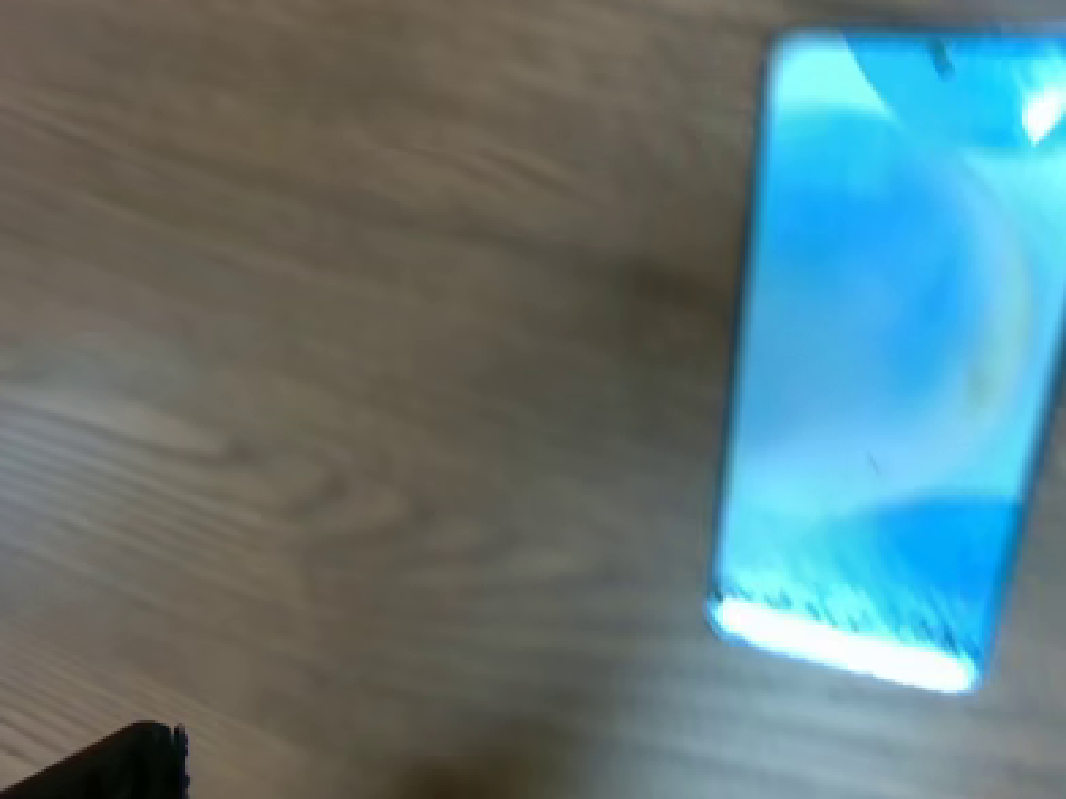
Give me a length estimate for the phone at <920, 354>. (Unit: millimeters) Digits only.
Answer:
164
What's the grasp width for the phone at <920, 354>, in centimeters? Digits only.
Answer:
7.7
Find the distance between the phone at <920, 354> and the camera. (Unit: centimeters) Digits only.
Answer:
21.2
